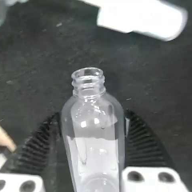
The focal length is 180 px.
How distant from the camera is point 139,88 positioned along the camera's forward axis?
13.2cm

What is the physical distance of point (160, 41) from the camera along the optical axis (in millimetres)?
117

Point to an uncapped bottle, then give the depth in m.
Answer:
[93, 138], 0.117 m

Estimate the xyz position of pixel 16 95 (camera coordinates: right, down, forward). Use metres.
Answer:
(-0.057, 0.000, 0.130)

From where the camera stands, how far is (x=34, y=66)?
0.121 metres

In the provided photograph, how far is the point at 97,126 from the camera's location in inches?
4.55

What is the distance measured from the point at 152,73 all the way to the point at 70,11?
67 mm

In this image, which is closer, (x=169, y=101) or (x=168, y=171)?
(x=168, y=171)

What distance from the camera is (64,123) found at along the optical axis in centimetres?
11.9

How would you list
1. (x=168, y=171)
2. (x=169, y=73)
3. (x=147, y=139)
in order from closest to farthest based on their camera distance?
(x=168, y=171)
(x=147, y=139)
(x=169, y=73)

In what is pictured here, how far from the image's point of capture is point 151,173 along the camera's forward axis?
81 millimetres

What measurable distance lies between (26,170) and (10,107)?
0.065 m

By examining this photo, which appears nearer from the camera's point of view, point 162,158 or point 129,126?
point 162,158

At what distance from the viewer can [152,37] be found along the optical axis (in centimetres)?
11.6

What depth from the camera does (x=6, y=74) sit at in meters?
0.122

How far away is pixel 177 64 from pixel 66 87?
0.077 m

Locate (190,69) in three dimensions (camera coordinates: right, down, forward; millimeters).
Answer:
(65, -18, 127)
